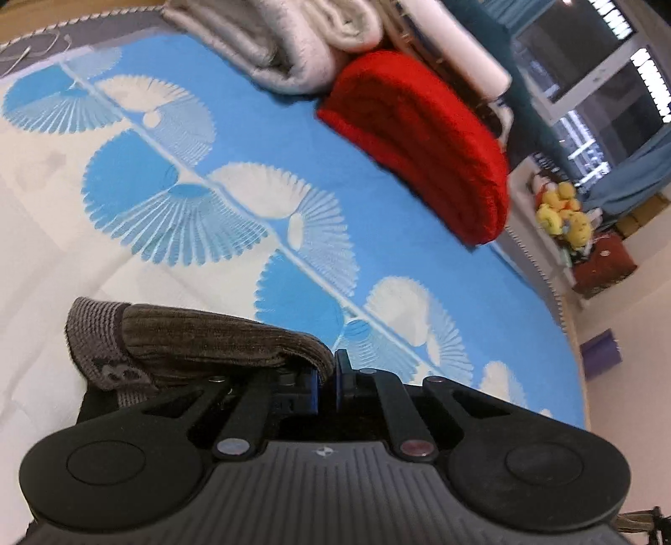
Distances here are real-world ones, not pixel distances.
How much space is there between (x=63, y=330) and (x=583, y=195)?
2247 mm

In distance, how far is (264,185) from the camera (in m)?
0.458

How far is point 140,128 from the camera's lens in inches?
14.34

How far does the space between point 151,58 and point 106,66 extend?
0.112 meters

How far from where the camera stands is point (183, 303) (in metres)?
0.301

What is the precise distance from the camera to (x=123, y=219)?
11.65 inches

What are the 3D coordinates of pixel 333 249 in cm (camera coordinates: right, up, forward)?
(0.9, 4.9, 48.0)

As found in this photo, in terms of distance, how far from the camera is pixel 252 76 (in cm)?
59.3

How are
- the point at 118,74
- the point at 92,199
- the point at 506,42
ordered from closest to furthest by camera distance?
the point at 92,199, the point at 118,74, the point at 506,42

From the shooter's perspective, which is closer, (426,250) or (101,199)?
(101,199)

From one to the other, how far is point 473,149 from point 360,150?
10.57 inches

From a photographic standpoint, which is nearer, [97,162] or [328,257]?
[97,162]

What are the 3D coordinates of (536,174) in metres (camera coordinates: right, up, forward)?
(1.350, 0.693, 1.609)

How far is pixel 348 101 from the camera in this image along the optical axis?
24.74 inches

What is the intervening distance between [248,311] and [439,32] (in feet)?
2.432

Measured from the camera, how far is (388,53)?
1.952 feet

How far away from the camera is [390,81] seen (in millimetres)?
550

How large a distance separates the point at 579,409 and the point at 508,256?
67.6cm

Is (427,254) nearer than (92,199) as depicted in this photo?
No

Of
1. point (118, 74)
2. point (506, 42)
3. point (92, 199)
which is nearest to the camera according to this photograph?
point (92, 199)

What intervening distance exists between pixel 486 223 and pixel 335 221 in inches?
17.53

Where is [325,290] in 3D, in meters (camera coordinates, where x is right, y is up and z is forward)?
(-0.003, -0.012, 0.430)

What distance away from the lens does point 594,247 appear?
3.916 feet
